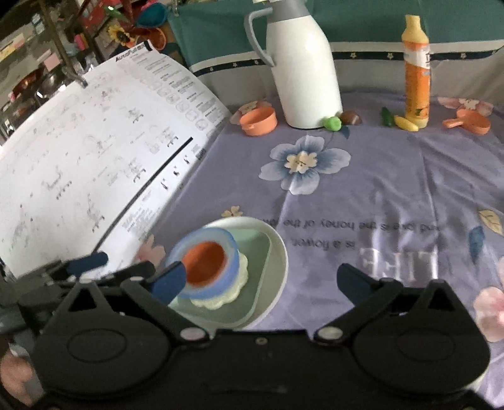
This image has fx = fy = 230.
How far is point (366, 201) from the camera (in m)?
0.324
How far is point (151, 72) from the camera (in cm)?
60.8
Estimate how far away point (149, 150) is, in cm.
53.2
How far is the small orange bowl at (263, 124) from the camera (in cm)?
54.9
